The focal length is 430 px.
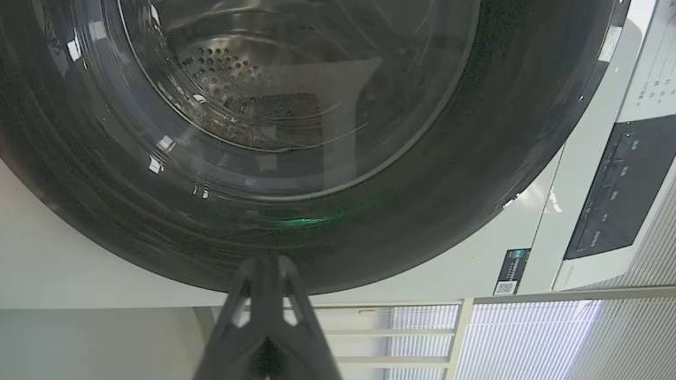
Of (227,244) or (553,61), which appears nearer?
(553,61)

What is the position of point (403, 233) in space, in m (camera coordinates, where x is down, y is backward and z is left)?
(0.041, -0.409, -0.060)

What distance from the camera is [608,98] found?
1.317 ft

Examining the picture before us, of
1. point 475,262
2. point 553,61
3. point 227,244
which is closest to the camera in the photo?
point 553,61

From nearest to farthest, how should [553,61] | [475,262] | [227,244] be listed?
[553,61] < [227,244] < [475,262]

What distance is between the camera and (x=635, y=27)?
37.2 cm

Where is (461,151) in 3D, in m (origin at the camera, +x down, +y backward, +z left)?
(-0.031, -0.382, -0.102)

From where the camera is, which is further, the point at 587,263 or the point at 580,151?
the point at 587,263

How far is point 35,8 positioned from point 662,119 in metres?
0.531

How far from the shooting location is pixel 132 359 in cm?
106.5

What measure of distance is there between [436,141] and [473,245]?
5.67 inches

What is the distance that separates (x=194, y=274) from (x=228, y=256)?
0.134 ft

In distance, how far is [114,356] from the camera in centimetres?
96.6

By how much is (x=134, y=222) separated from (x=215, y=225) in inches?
3.02

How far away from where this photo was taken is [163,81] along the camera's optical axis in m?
0.374

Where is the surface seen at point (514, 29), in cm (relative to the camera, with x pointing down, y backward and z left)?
(-11.4, -33.5, -12.4)

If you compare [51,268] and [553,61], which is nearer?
[553,61]

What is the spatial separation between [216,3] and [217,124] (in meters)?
0.102

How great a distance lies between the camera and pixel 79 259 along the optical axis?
442 millimetres

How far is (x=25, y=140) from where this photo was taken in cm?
32.2

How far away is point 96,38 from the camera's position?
34.2 centimetres

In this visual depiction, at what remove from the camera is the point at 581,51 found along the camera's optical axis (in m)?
0.327

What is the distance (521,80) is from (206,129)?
26.3cm
